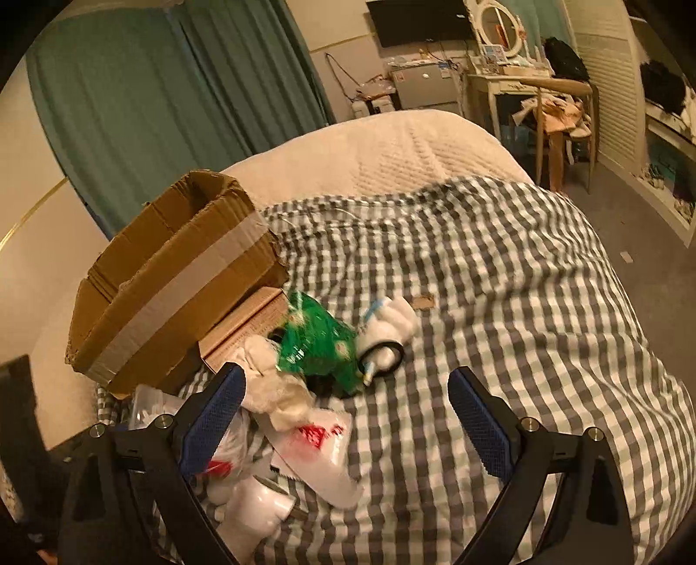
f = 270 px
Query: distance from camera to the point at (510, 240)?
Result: about 23.2 cm
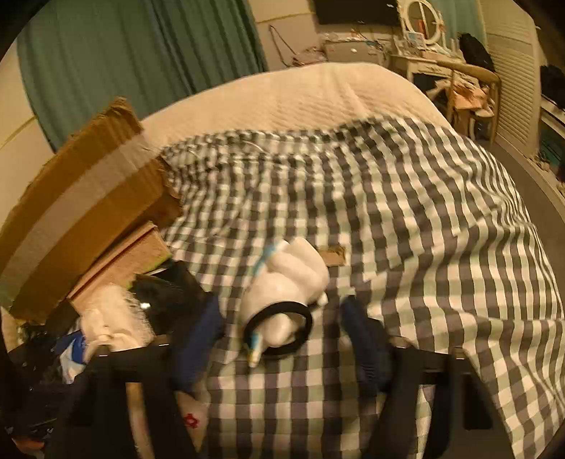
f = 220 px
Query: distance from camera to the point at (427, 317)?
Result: about 9.9 cm
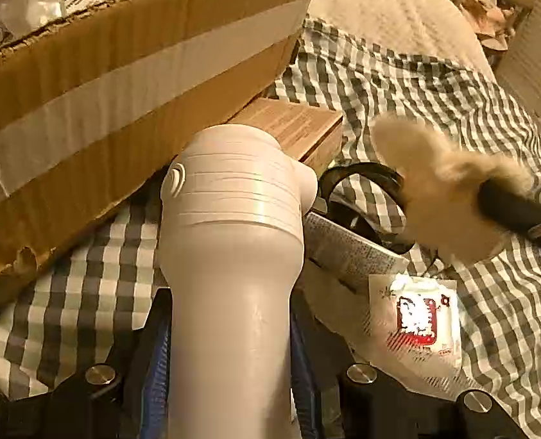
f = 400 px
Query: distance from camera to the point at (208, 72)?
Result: about 17.6 cm
